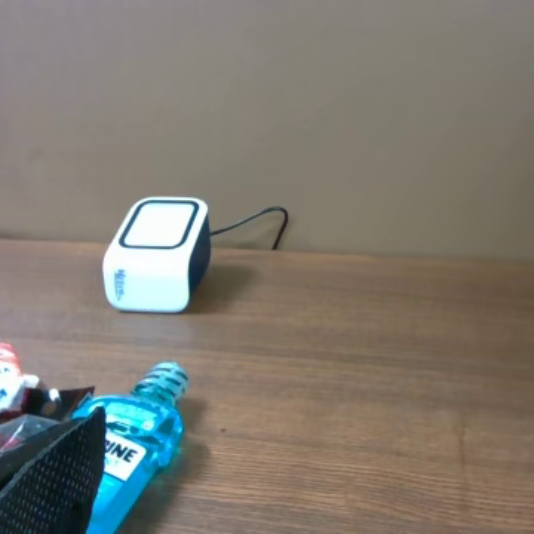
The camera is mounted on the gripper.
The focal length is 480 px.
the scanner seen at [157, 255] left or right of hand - Left.
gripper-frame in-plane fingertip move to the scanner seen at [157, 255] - Left by 18.0 centimeters, down by 12.0 centimeters.
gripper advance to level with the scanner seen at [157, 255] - 36.9 centimeters.
